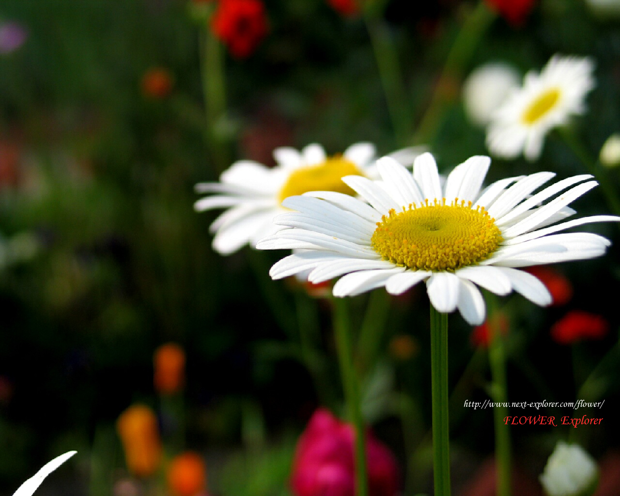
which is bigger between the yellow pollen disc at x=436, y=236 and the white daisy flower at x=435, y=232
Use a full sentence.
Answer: If the yellow pollen disc at x=436, y=236 and the white daisy flower at x=435, y=232 were placed side by side, the bigger would be the white daisy flower.
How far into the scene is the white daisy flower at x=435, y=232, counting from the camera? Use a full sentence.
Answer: The scene depth at the white daisy flower at x=435, y=232 is 16.0 centimeters.
